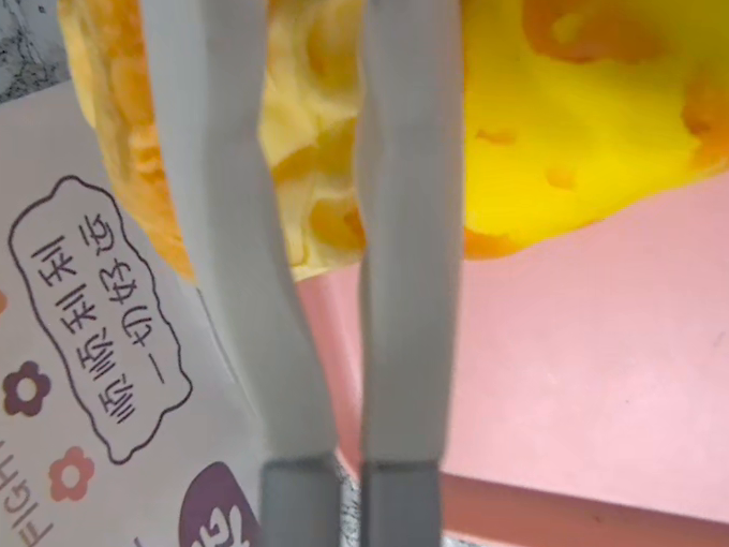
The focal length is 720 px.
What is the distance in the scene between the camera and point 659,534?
18.3 centimetres

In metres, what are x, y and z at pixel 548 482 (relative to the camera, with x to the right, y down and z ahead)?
(0.050, 0.054, 0.198)

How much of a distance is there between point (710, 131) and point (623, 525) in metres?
0.11

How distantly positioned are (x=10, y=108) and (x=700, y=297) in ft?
0.56

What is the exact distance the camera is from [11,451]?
0.576 ft

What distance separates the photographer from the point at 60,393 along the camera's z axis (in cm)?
18.8

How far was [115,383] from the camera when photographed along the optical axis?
0.20 m

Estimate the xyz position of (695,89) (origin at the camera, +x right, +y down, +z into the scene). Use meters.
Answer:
(0.049, -0.025, 0.109)

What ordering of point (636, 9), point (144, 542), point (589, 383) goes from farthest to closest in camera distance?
point (144, 542) → point (589, 383) → point (636, 9)

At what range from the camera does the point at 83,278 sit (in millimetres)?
197

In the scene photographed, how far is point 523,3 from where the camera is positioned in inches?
4.57

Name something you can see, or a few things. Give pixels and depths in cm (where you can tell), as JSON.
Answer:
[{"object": "smooth yellow loaf", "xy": [685, 13], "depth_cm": 10.4}, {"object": "rough-crusted pastry", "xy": [310, 47]}]

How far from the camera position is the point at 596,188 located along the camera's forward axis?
0.13 metres

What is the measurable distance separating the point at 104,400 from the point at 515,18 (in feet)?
0.48

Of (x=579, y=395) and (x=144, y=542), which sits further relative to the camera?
(x=144, y=542)

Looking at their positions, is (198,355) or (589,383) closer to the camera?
(589,383)

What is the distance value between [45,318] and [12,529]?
0.164 ft

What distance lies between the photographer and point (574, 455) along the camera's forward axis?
19.0 cm
